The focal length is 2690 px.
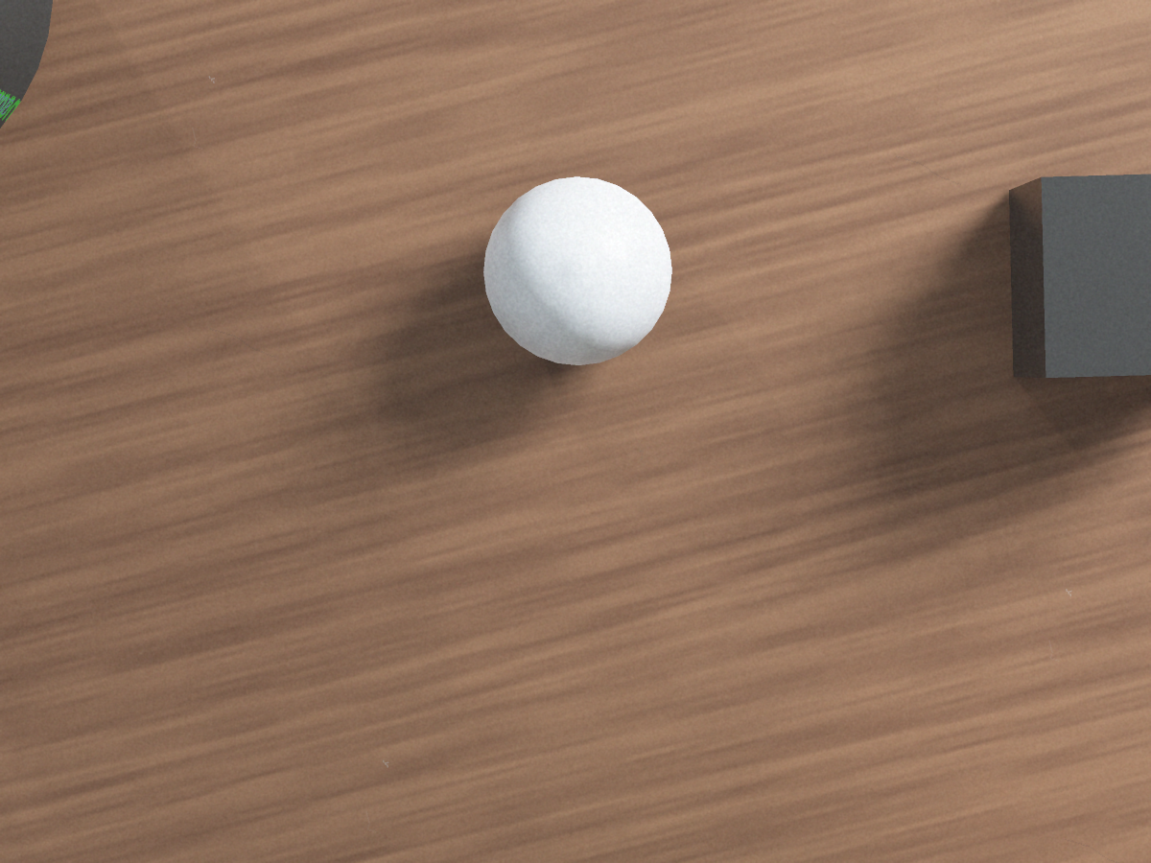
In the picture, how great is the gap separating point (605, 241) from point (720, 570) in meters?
0.08

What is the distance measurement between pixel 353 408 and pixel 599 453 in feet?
0.18

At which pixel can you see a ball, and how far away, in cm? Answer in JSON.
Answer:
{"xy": [577, 270], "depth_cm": 55.0}

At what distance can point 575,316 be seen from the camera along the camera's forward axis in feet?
1.81

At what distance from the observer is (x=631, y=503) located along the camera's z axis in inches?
23.26

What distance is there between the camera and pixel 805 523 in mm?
591

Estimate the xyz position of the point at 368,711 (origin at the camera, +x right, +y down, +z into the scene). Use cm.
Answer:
(-4.5, 6.2, 59.2)

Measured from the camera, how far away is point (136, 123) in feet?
1.93

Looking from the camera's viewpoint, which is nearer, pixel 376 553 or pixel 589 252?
pixel 589 252

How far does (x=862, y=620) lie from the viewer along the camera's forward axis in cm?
59.1

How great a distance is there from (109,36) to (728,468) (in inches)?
6.50

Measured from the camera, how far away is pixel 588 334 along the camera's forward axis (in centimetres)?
55.5

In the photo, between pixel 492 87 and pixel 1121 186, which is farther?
pixel 492 87

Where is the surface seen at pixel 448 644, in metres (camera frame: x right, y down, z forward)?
(-0.028, 0.047, 0.591)

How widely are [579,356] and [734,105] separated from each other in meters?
0.07

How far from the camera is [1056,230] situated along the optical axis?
0.55m

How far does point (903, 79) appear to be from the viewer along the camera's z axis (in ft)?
1.93
